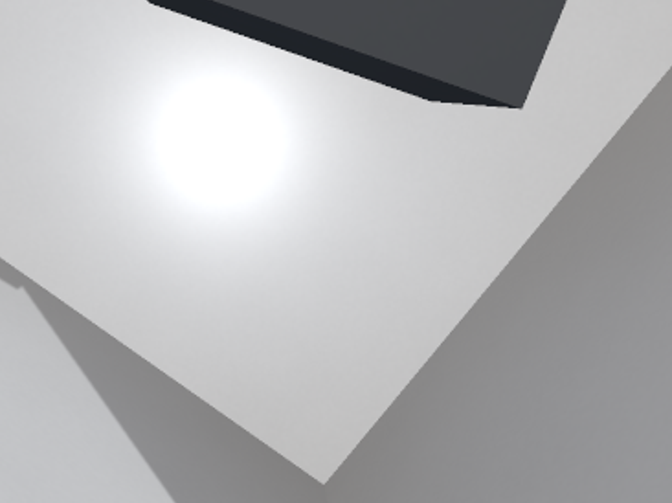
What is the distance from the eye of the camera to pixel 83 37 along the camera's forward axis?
12.6 cm

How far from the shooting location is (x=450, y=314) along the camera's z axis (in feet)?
0.456

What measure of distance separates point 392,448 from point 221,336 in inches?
1.19

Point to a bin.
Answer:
(219, 237)

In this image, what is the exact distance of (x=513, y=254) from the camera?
13.8 cm

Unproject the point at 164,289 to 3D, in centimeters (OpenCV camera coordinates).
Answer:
(-2.6, 0.6, 13.3)

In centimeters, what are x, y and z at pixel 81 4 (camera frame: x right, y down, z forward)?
(-3.6, -3.5, 12.5)

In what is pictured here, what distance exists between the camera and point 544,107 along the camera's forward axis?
0.135 m

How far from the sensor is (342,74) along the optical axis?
0.131m

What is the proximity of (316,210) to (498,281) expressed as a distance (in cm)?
2.9

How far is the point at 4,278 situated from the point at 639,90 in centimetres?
9.4

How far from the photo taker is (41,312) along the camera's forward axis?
0.399 ft

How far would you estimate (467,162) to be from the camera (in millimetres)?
135

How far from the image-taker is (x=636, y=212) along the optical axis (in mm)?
115
